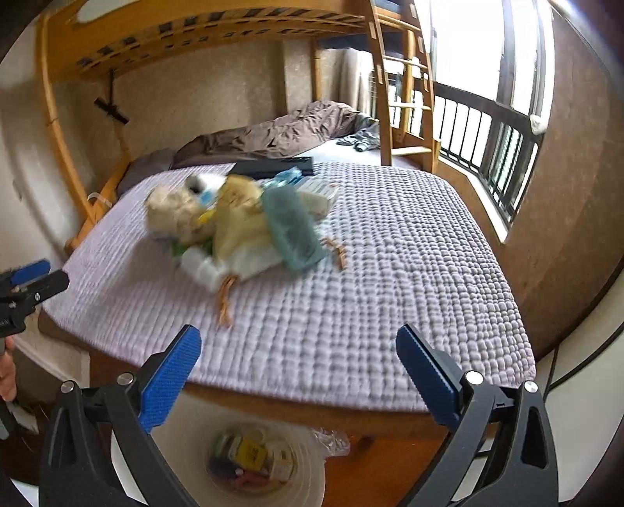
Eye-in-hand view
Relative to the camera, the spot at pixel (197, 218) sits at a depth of 9.3 in.
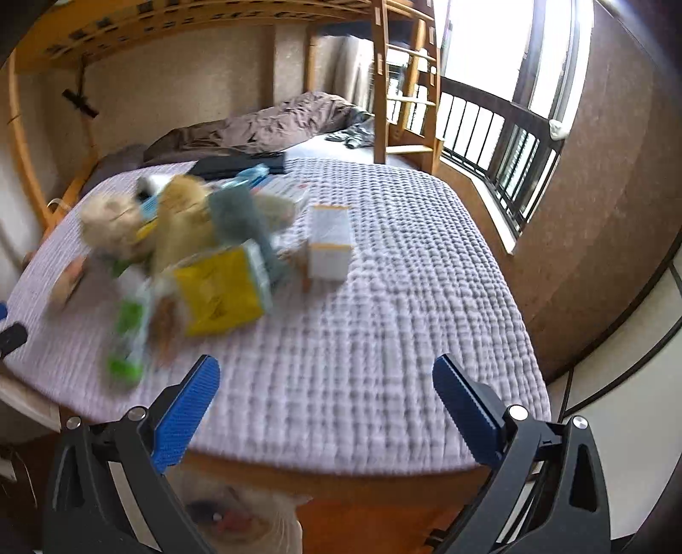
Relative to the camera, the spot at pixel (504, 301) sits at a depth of 8.8 in.
